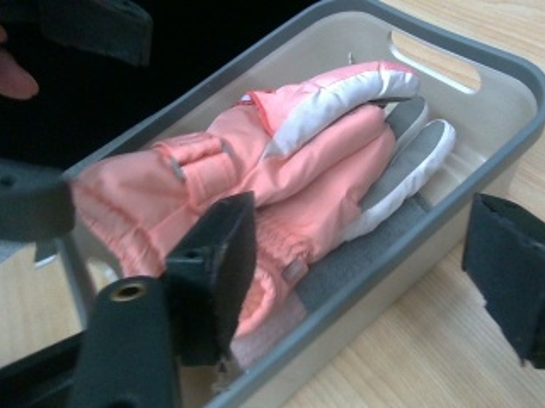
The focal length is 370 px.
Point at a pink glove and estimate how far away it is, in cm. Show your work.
Position in the image: (268, 147)
Edge pixels: (97, 236), (389, 63)
Size in pixels = sqrt((389 - 97)^2 + (236 - 63)^2) = 339 px
Physical size ≈ 17.2 cm
Depth = focal length * physical size / size in pixels = 370 * 17.2 / 339 = 18.8 cm
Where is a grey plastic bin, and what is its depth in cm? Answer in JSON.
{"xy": [344, 29], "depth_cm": 29.7}
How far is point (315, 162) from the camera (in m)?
0.189
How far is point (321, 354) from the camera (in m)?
0.202
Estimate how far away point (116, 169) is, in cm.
14.5
